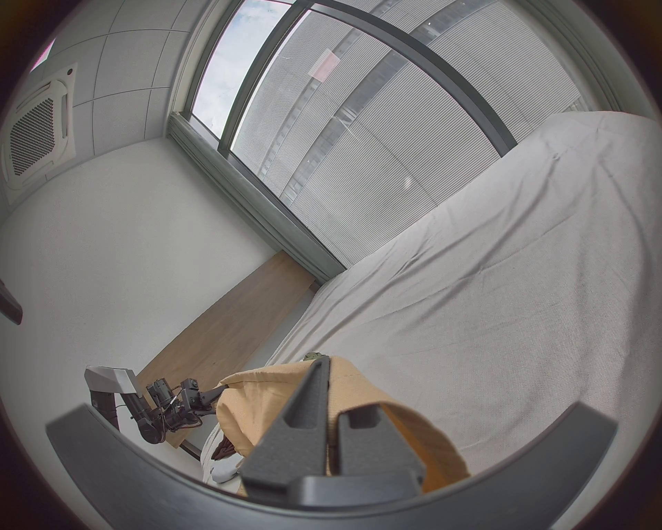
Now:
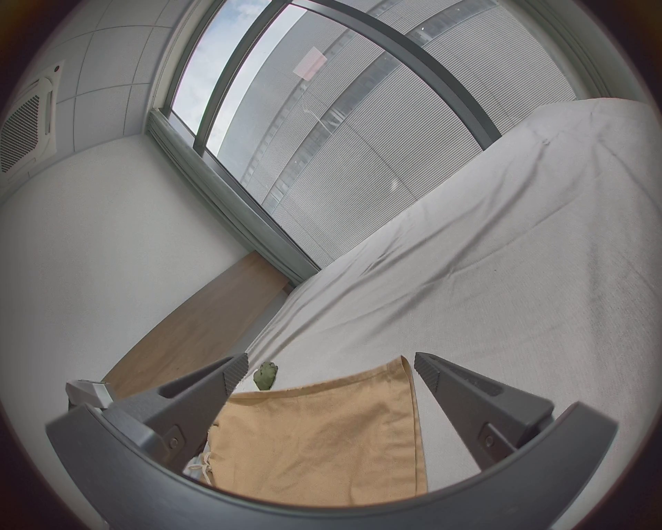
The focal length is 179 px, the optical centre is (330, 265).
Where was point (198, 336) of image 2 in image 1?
[233, 332]
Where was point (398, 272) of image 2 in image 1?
[434, 269]
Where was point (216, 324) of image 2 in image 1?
[249, 320]
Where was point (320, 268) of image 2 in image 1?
[345, 266]
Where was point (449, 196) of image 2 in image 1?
[472, 203]
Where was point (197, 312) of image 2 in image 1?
[231, 309]
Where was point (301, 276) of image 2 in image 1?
[326, 274]
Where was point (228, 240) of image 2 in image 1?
[256, 240]
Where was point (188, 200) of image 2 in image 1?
[215, 202]
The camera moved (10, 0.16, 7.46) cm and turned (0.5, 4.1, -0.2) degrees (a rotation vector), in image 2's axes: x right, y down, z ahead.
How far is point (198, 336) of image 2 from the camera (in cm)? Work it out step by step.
In image 1: (233, 332)
Lens distortion: too large to triangulate
Depth by eye ≈ 83.8 cm
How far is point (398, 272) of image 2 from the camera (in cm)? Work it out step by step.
In image 1: (434, 269)
Lens distortion: too large to triangulate
Depth by eye ≈ 40.3 cm
